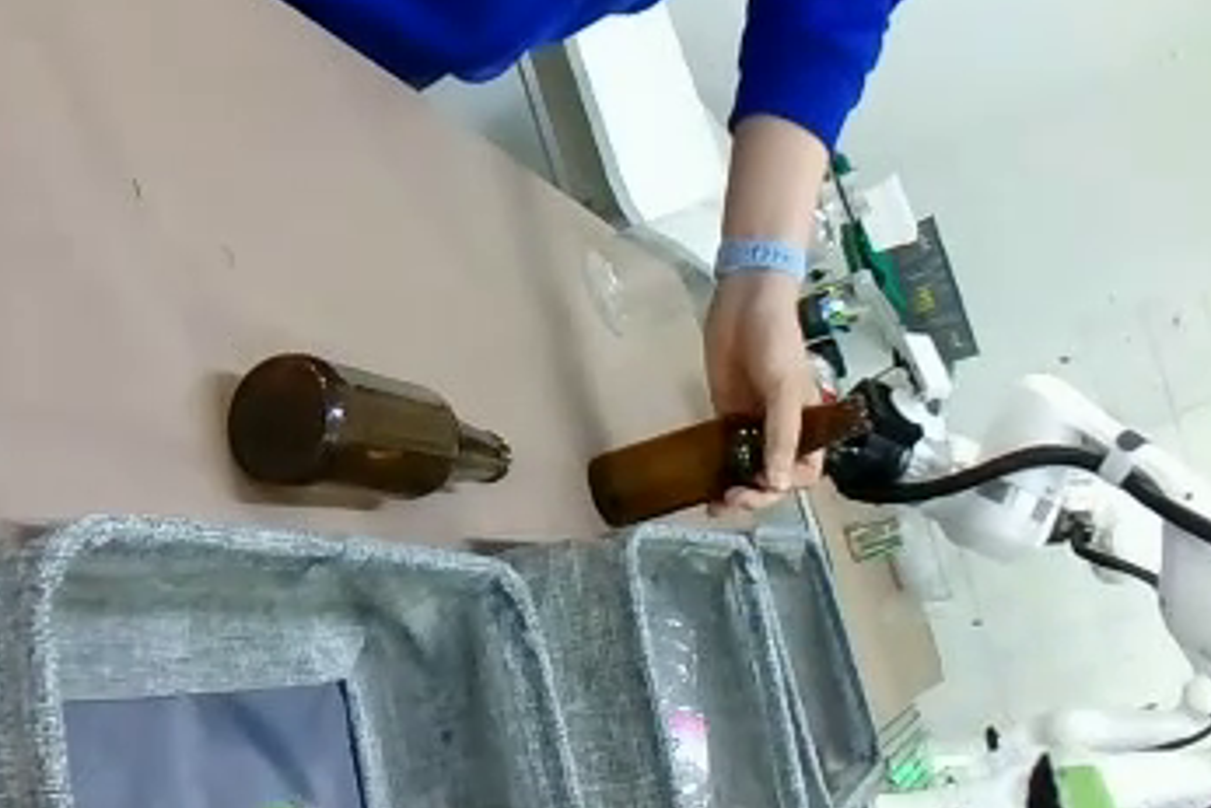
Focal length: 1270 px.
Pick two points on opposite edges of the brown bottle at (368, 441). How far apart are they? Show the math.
Real span ≈ 4.8 cm
Opposite edges: (364, 488), (374, 377)
Span in pixels = √((374 - 364)² + (488 - 377)²) = 111 px
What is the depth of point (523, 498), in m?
0.754
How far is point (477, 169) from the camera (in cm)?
86.7
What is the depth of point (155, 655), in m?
0.416
